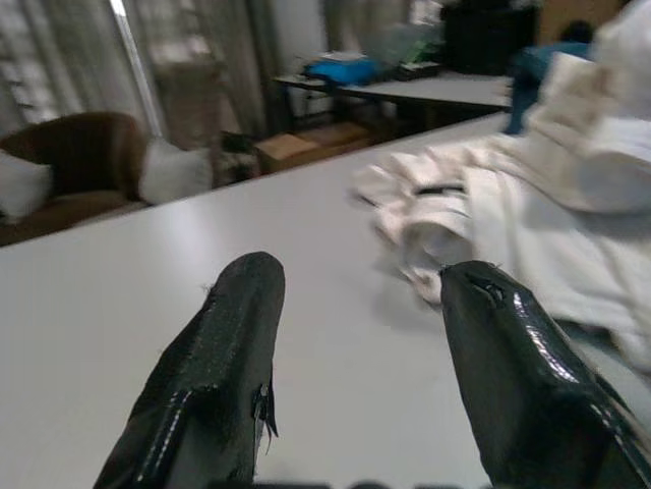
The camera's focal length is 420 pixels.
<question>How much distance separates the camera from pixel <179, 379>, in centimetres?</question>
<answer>6.0 centimetres</answer>
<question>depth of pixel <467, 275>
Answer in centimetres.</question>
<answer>8.6 centimetres</answer>
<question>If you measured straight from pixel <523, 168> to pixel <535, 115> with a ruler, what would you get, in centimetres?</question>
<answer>5.6 centimetres</answer>
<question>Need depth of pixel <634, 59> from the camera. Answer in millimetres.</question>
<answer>236 millimetres</answer>
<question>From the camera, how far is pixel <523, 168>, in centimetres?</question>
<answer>32.6 centimetres</answer>
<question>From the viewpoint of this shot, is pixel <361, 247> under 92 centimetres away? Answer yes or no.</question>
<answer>yes</answer>
